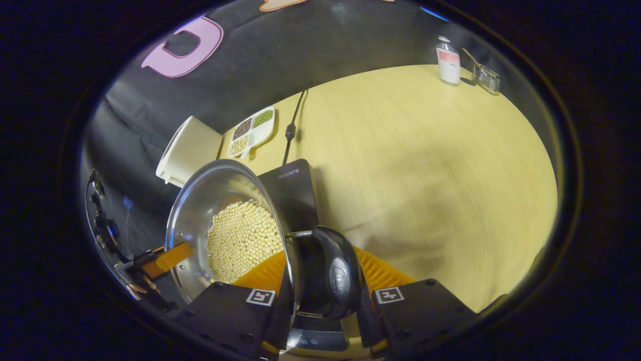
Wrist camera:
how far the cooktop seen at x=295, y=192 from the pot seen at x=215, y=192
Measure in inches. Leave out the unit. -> 5.5
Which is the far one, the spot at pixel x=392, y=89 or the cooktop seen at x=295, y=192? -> spot at pixel x=392, y=89
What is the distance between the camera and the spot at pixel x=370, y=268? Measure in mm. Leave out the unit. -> 98
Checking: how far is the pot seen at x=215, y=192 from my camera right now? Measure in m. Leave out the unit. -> 0.216
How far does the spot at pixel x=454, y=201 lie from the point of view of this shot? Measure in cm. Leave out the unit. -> 15.9
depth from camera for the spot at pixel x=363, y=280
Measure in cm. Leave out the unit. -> 8.3
